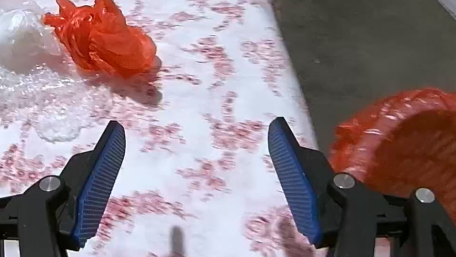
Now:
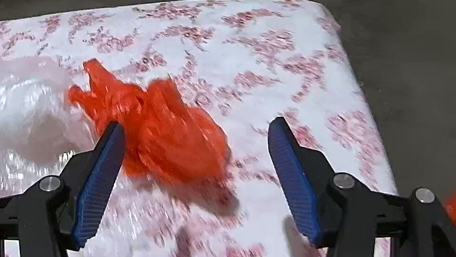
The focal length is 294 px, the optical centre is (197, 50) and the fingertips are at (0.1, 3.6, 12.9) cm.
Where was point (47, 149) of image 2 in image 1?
[25, 59]
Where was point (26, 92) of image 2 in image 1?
[13, 15]
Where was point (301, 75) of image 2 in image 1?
[224, 14]
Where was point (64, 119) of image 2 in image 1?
[39, 32]
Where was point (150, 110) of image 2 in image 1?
[97, 18]
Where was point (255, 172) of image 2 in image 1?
[177, 75]
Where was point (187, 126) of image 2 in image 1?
[125, 33]
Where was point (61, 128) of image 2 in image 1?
[36, 40]
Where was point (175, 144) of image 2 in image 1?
[112, 35]
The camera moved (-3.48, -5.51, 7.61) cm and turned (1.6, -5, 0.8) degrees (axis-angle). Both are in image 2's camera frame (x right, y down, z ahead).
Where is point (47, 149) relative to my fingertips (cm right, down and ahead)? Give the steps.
Same point in image 1: (25, 59)
Lens distortion: too large to triangulate
Estimated depth ≈ 18.9 cm
Right of the camera ≈ -11.2 cm
Down from the camera ≈ 7.3 cm
Offset = (right, down, depth) - fingertips = (-11.2, 7.3, 18.9) - (0.1, 3.6, 12.9) = (-11.3, 3.7, 6.0) cm
Would closing now pinch that exact spot? no
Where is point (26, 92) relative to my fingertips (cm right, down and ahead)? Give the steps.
Same point in image 1: (13, 15)
Lens distortion: too large to triangulate
Estimated depth ≈ 18.6 cm
Right of the camera ≈ -12.4 cm
Down from the camera ≈ 3.0 cm
Offset = (right, down, depth) - fingertips = (-12.4, 3.0, 18.6) - (0.1, 3.6, 12.9) = (-12.5, -0.6, 5.7) cm
Would closing now pinch that exact spot? no
